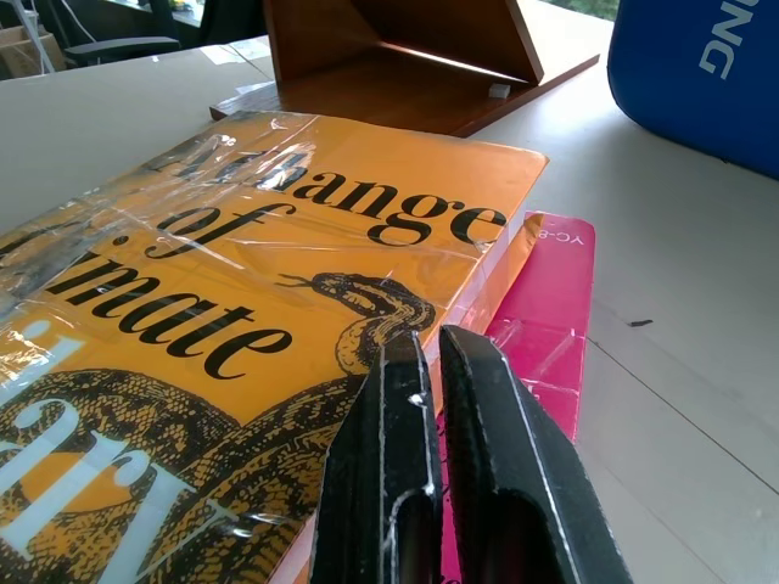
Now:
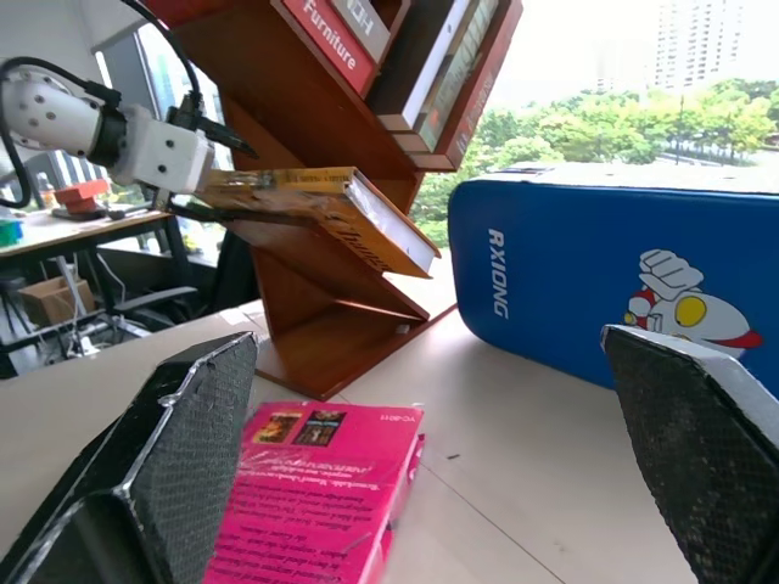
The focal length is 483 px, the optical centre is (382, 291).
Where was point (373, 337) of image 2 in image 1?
[448, 99]
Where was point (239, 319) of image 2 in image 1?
[228, 58]
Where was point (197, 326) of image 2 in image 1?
[163, 62]
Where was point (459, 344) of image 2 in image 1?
[594, 127]
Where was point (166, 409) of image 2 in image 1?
on the gripper
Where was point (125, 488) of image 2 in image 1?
on the gripper
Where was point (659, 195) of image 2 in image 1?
out of view
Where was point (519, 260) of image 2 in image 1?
out of view
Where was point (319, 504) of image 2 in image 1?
hidden
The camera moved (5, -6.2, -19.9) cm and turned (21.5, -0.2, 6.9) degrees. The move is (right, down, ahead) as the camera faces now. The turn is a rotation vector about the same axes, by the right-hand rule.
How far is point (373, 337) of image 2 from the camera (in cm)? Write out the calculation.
Same point in image 1: (448, 99)
Lens distortion: small
With the camera's turn undone = (448, 99) rotated by (-21.5, 0.2, -6.9) degrees = (433, 283)
Shift in x = 433 - 373 = 60 px
Pixels from centre = 433 - 382 = 51 px
Depth = (focal length * move right - pixels from centre * move ahead) / shift = (483 * 5 - 51 * (-19.9)) / 60 = (2415 - (-1014.9)) / 60 = 3429.9 / 60 = 57.2 cm
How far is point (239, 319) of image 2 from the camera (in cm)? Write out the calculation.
Same point in image 1: (228, 58)
Lens distortion: small
With the camera's turn undone = (228, 58) rotated by (-21.5, 0.2, -6.9) degrees = (230, 272)
Shift in y = 272 - 319 = -47 px
Pixels from centre = 272 - 291 = -19 px
Depth = (focal length * move down - pixels from centre * move ahead) / shift = (483 * (-6.2) - (-19) * (-19.9)) / (-47) = (-2994.6 - 378.1) / (-47) = -3372.7 / (-47) = 71.8 cm
